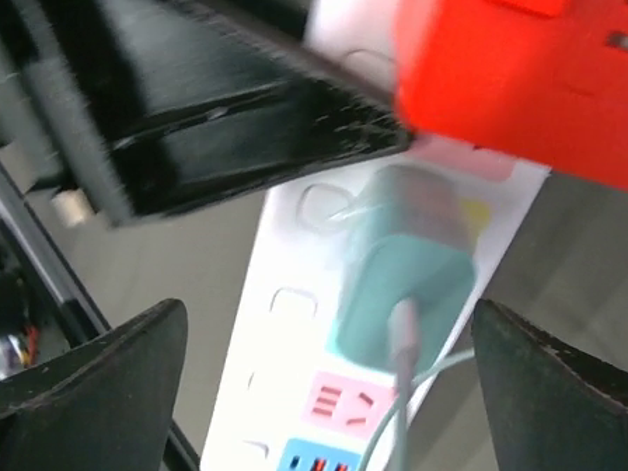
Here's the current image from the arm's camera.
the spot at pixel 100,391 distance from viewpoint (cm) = 9
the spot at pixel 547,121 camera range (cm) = 9
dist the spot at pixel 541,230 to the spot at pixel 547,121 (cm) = 14
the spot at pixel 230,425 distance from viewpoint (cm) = 22
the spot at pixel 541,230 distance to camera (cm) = 21
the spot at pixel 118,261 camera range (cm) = 44
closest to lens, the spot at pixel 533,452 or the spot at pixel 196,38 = spot at pixel 533,452
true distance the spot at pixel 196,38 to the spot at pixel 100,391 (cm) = 9
